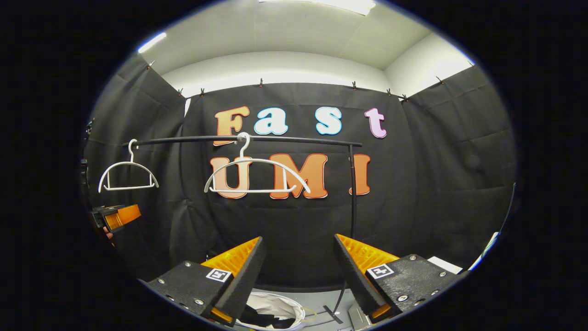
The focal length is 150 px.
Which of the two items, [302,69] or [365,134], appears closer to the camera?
[365,134]

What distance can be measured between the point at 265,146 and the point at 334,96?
0.703 meters

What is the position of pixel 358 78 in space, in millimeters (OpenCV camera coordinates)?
(843, -1364, 1478)

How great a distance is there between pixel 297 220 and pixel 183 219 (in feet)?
2.878

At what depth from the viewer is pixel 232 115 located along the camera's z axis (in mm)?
980

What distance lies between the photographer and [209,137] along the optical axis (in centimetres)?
39.9

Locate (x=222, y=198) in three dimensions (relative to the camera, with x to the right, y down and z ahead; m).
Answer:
(-0.505, 0.235, 0.915)

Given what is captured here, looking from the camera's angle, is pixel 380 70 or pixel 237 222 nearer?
pixel 237 222

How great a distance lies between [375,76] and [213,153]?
2337 mm

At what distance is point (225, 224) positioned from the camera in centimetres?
90.0

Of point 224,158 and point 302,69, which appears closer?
point 224,158

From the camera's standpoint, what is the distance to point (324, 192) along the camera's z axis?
92.5cm

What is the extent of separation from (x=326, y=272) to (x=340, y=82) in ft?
5.995

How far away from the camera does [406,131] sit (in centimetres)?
97.6

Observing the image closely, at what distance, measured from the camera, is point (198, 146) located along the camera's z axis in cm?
91.3

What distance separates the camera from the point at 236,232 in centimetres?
89.7

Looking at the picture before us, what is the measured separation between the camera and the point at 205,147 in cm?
94.7

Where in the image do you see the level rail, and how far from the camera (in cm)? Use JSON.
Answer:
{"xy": [285, 139], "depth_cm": 47.4}
